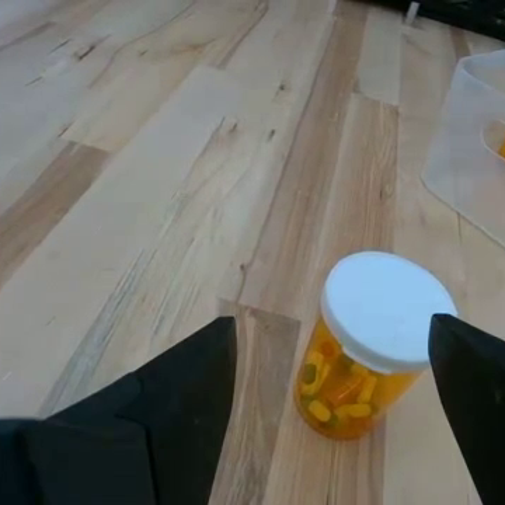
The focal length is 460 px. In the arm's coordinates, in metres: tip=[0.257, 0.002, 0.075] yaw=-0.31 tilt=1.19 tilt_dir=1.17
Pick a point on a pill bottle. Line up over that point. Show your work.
Pill bottle: pixel (366, 359)
Where the gripper would land: (268, 484)
Offset right in the picture ≈ 0.018 m
Offset up in the picture ≈ 0.015 m
Picture right, in the arm's axes = (cos(yaw), sin(yaw)) = (cos(-0.31), sin(-0.31)) = (0.952, -0.305)
Picture up, in the arm's axes = (-sin(yaw), cos(yaw)) = (0.305, 0.952)
Move = offset right × picture right + offset up × picture up = 0.018 × (0.952, -0.305) + 0.015 × (0.305, 0.952) = (0.022, 0.009) m
Goal = tip + move = (0.257, 0.002) + (0.022, 0.009) = (0.279, 0.011) m
Length of the move = √(0.022² + 0.009²) = 0.024 m
Lined up before the move (within 0.02 m)? 0.024 ≥ 0.02, so no
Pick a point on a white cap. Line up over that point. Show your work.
White cap: pixel (385, 295)
Where the gripper would land: (268, 484)
Offset right in the picture ≈ 0.025 m
Offset up in the picture ≈ 0.037 m
Picture right, in the arm's axes = (cos(yaw), sin(yaw)) = (cos(-0.31), sin(-0.31)) = (0.952, -0.305)
Picture up, in the arm's axes = (-sin(yaw), cos(yaw)) = (0.305, 0.952)
Move = offset right × picture right + offset up × picture up = 0.025 × (0.952, -0.305) + 0.037 × (0.305, 0.952) = (0.035, 0.028) m
Goal = tip + move = (0.257, 0.002) + (0.035, 0.028) = (0.292, 0.030) m
Length of the move = √(0.035² + 0.028²) = 0.045 m
Lined up before the move (within 0.02 m)? 0.045 ≥ 0.02, so no
